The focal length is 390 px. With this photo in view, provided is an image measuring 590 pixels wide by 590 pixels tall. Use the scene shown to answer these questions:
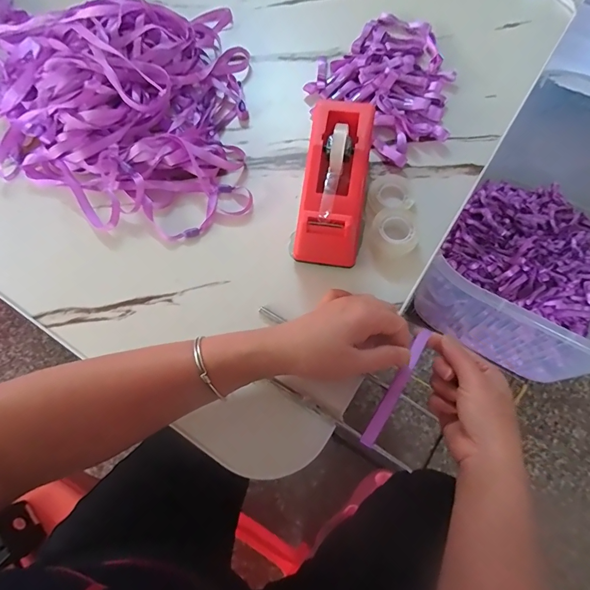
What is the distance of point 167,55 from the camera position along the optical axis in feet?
1.51

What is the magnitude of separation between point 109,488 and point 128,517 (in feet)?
0.14

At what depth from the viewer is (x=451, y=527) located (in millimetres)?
301

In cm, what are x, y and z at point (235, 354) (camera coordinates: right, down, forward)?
(-4.3, 4.2, 27.8)

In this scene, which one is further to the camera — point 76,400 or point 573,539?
point 573,539

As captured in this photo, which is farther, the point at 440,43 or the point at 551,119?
the point at 551,119

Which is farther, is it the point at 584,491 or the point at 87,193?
the point at 584,491

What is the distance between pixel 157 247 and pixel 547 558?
116.0 cm

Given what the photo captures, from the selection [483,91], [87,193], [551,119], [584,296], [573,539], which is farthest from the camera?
[551,119]

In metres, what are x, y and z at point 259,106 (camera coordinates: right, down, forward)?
(-0.043, -0.232, 0.476)

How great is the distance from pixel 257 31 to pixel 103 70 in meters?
0.25

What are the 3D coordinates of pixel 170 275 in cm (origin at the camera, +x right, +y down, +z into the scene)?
(-12.3, -2.0, 38.5)

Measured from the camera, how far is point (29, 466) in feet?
0.82

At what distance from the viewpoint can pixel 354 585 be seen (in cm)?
40.8

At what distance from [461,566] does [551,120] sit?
5.040 feet

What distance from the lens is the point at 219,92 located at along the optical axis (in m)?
0.48

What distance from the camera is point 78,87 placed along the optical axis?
1.436ft

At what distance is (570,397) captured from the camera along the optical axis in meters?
1.04

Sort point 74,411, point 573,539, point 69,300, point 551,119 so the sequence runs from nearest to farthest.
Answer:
1. point 74,411
2. point 69,300
3. point 573,539
4. point 551,119

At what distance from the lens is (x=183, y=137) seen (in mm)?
418

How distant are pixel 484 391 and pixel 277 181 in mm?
291

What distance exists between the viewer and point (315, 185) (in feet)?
1.17

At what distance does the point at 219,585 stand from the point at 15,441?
316mm
